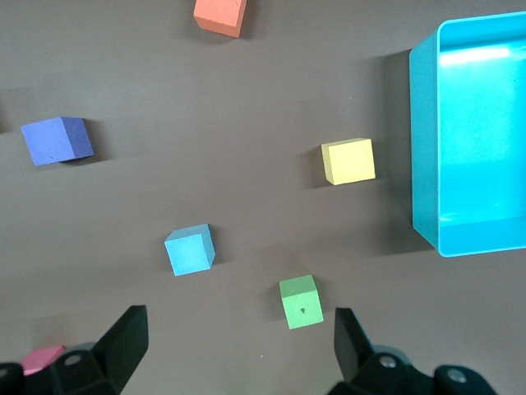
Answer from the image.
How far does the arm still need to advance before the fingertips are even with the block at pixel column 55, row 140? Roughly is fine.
About 32 cm.
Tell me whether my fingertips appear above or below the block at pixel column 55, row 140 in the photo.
The fingertips appear below the block at pixel column 55, row 140 in the photo.
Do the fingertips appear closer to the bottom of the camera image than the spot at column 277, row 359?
No.
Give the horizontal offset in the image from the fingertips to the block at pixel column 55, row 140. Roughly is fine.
It comes to 29 cm left.
